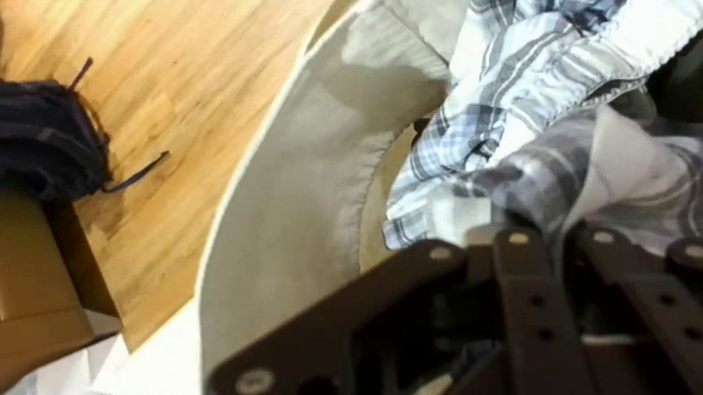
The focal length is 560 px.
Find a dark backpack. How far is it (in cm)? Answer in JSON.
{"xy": [20, 142], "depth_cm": 149.1}
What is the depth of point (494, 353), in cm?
9.3
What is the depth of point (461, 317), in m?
0.122
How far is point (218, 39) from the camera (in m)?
1.524
